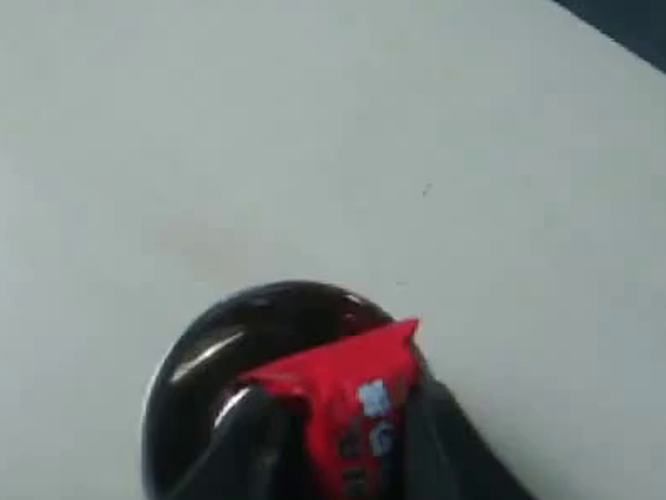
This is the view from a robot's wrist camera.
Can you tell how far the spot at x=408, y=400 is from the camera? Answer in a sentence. Its depth is about 10.9 cm.
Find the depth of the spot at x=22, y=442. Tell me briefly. 24.7 cm from the camera.
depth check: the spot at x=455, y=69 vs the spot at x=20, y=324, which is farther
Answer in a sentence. The spot at x=455, y=69 is more distant.
